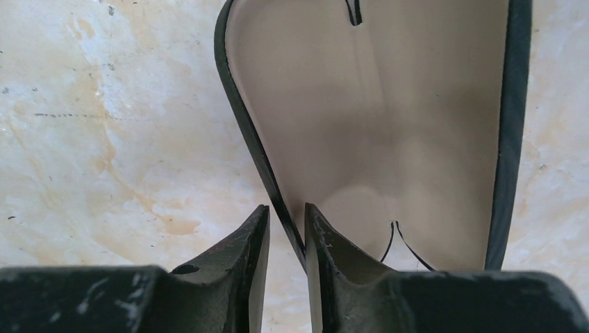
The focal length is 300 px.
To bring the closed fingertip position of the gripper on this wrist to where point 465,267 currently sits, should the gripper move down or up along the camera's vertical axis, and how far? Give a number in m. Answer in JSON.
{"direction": "down", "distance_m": 0.030}

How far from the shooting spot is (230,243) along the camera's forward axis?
3.69 inches

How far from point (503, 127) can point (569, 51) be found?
0.06 metres

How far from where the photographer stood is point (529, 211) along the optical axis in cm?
20.0

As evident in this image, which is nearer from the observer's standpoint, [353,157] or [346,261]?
[346,261]

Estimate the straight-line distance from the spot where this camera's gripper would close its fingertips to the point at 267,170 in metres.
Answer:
0.02

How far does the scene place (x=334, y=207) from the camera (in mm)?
171

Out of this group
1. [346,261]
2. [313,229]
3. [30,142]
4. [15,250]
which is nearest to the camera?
[346,261]

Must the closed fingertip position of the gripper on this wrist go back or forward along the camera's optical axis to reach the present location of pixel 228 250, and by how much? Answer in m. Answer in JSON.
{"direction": "back", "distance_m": 0.062}

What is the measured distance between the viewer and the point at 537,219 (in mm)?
204

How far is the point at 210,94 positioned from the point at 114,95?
4.2 centimetres

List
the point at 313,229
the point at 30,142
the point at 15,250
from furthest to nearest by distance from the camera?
the point at 15,250 → the point at 30,142 → the point at 313,229

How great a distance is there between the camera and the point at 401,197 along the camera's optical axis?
17.5cm

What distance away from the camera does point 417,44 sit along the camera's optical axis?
0.436ft

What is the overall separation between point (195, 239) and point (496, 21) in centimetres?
18.6

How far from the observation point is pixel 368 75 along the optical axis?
0.462 ft

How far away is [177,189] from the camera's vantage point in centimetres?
16.3

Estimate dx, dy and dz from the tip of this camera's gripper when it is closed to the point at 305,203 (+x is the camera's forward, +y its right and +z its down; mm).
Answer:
(11, 10, -2)

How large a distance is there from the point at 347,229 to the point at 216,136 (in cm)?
9.3

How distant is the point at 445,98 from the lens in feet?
0.46

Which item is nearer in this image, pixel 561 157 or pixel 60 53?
pixel 60 53

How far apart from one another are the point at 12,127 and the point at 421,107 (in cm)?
19.3

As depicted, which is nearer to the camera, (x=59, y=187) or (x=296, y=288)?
(x=59, y=187)

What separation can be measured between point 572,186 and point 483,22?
0.14 m

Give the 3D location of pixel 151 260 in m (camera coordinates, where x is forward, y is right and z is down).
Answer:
(0.187, -0.090, 0.058)

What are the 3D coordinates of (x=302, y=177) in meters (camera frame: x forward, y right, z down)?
(0.158, 0.004, 0.005)

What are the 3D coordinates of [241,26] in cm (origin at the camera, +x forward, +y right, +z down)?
(12.5, -2.2, -5.9)
